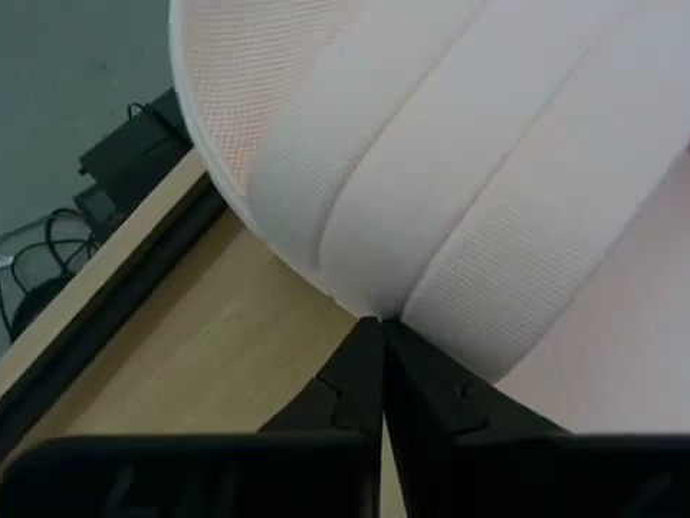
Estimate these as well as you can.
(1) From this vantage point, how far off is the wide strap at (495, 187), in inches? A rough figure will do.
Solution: Approx. 4 inches.
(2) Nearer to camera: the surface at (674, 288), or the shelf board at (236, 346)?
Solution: The surface at (674, 288).
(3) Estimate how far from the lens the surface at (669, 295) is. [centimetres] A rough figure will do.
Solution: Approx. 15 centimetres.
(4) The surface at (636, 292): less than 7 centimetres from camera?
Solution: No.
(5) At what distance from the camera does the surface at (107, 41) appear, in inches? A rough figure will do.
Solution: Approx. 46 inches.
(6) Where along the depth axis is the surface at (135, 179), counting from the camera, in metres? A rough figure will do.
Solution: Approx. 0.66 metres.
